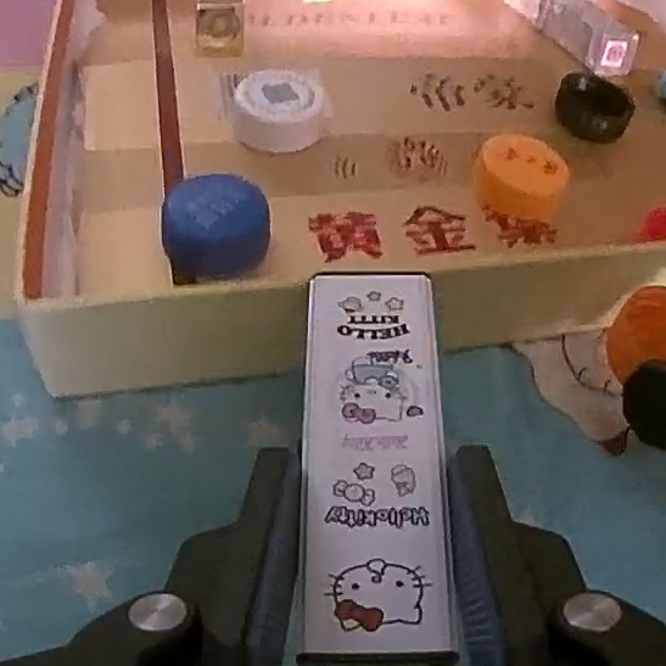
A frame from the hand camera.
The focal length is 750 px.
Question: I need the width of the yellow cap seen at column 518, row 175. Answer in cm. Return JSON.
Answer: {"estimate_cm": 2.9}

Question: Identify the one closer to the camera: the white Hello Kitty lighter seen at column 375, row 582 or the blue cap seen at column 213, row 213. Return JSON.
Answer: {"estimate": "white Hello Kitty lighter"}

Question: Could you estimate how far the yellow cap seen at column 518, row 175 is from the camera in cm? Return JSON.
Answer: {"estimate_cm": 22.8}

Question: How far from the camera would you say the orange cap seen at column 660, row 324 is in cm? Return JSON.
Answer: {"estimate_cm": 16.7}

